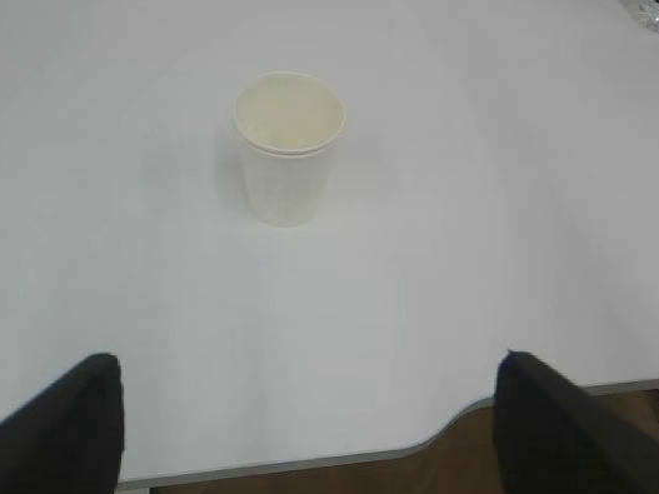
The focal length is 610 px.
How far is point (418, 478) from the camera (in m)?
1.057
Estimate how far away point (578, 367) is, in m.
0.385
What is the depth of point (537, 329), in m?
0.400
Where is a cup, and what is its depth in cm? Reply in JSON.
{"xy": [288, 114], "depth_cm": 43.1}
